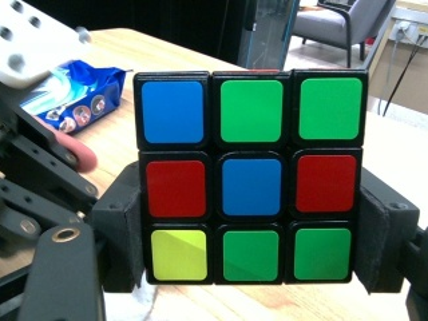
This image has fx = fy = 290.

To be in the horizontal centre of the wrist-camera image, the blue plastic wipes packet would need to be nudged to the right.
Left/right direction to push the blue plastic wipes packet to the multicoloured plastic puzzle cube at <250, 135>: right.
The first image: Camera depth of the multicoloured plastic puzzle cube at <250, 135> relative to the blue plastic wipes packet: closer.
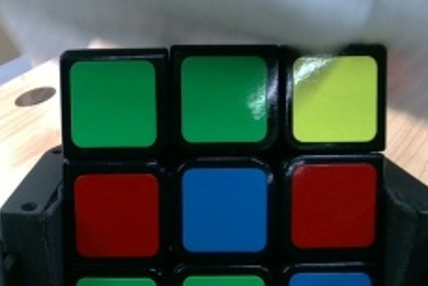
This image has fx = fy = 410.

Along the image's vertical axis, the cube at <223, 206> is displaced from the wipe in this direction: down.
